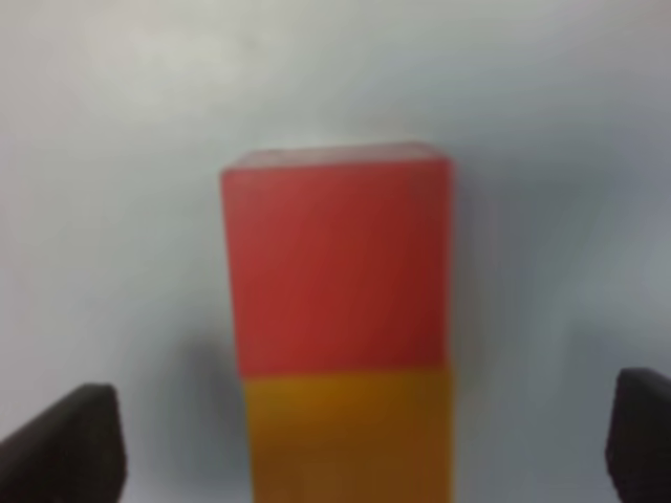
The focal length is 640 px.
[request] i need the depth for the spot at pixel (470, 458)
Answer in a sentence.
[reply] In this image, the depth of the spot at pixel (470, 458) is roughly 17.7 centimeters.
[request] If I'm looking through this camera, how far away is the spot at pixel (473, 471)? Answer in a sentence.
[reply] The spot at pixel (473, 471) appears at a camera distance of 17.8 centimeters.
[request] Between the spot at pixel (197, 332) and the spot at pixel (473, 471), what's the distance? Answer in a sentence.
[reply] The Euclidean distance from the spot at pixel (197, 332) to the spot at pixel (473, 471) measures 8.5 centimeters.
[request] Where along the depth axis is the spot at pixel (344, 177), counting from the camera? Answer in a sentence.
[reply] The distance between the lens and the spot at pixel (344, 177) is 11.3 centimeters.
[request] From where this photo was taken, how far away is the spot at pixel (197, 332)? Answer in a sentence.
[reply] From where the picture was taken, the spot at pixel (197, 332) is about 16.1 centimeters away.
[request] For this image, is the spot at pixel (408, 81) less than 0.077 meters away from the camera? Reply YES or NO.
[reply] NO
